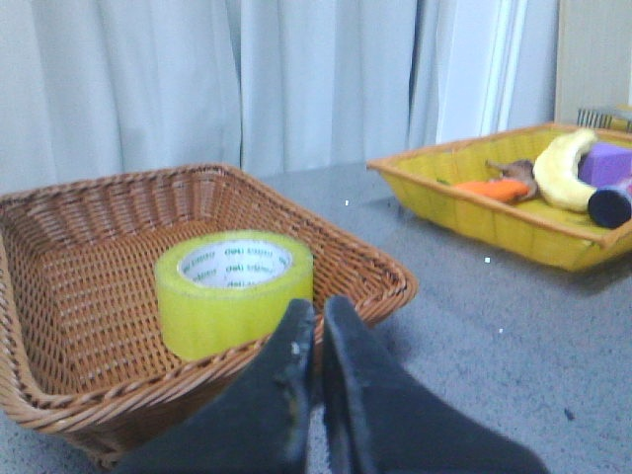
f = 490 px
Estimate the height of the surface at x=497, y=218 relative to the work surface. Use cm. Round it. around 5 centimetres
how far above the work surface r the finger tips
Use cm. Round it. around 15 centimetres
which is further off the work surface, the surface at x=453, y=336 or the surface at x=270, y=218 the surface at x=270, y=218
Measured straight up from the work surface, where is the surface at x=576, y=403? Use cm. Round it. around 0 centimetres
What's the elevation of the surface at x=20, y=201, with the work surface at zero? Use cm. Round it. around 6 centimetres
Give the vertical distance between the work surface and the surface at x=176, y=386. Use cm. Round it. around 6 centimetres
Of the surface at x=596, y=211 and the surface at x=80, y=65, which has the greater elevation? the surface at x=80, y=65
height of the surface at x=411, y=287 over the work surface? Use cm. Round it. around 6 centimetres
